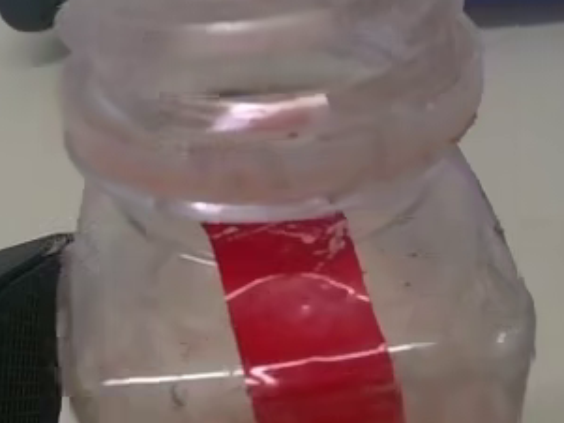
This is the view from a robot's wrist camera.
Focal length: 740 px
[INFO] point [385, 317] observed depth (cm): 7.9
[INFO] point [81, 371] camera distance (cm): 7.9
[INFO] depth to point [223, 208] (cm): 8.2
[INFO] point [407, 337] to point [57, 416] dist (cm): 4.1
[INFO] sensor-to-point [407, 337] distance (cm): 7.9
